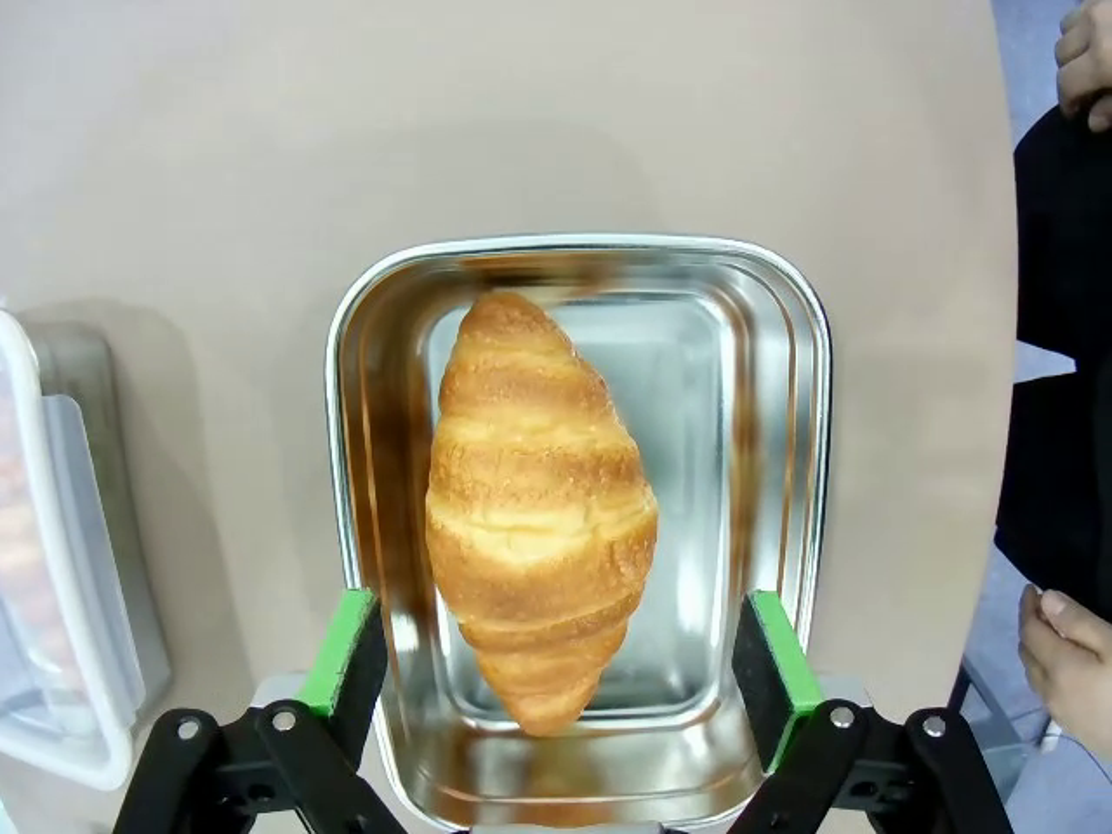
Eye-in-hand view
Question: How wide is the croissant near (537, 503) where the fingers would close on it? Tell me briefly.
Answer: Probably around 6.6 cm.

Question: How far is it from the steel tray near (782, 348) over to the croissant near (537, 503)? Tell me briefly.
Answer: Just about 8.0 cm.

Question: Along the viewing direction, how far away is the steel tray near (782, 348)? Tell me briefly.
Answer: About 16.8 cm.

